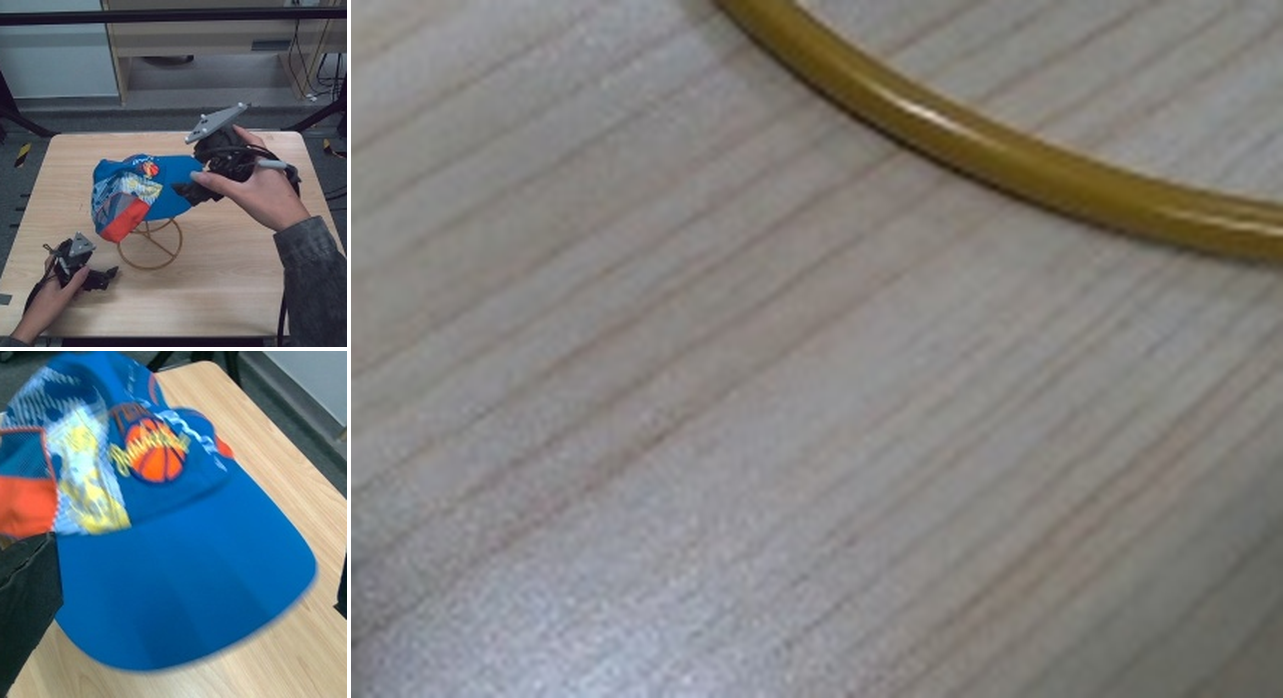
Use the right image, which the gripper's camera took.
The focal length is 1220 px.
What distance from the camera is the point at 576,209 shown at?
0.122 meters

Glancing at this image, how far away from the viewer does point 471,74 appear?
5.06 inches

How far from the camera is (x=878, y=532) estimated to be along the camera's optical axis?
10.9cm

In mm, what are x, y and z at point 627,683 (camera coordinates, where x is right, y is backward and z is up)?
(-16, -100, -28)

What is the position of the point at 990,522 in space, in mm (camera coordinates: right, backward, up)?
(15, -110, -16)

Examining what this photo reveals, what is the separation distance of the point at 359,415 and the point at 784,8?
0.199 feet

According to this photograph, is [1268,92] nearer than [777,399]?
No

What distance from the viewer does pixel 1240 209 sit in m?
0.123

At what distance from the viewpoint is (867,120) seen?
0.128 meters

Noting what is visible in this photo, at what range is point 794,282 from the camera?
0.120 metres

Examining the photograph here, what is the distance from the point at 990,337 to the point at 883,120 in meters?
0.026

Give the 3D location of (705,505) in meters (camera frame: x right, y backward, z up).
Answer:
(-0.010, -0.108, -0.014)

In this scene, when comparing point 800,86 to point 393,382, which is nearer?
point 393,382

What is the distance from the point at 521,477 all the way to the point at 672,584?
1.7cm

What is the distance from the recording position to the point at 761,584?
105mm

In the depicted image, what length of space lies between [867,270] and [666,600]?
3.9 cm

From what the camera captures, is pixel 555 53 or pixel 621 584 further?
pixel 555 53

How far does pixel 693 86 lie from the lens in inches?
5.12

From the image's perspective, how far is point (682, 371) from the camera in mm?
114

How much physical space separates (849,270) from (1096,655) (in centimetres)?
4.3
